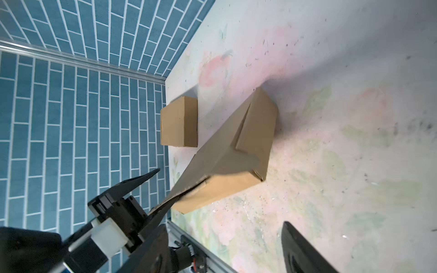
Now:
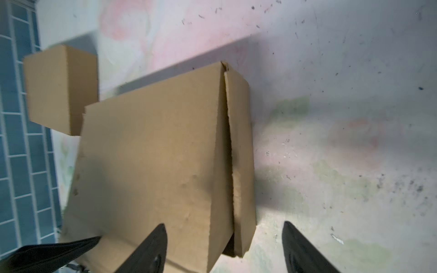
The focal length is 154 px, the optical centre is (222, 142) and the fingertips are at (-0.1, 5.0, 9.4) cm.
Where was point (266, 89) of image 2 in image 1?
[301, 89]
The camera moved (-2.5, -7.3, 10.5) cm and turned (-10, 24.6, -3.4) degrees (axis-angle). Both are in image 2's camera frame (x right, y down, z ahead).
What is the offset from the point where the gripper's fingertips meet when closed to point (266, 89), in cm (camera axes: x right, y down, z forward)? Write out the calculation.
Same point in image 1: (301, 89)
Lens distortion: small
With the camera's turn undone = (301, 89) rotated by (10, -24.6, 3.4) degrees = (235, 68)
Shift in x = 235 - 266 = -31 px
Pixels from centre = 235 - 222 = 13 px
Depth = (focal length * move right - pixels from centre * move ahead) / shift = (154 * (-2.5) - 13 * 10.5) / (-31) = (-385 - 136.5) / (-31) = -521.5 / (-31) = 16.8 cm
Right of the camera: about 4.8 cm
Down from the camera: about -5.4 cm
Offset = (right, down, depth) - fingertips = (4.8, -5.4, 16.8) - (-0.1, 5.0, 9.4) = (4.9, -10.4, 7.4) cm
Would closing now pinch that exact spot? no
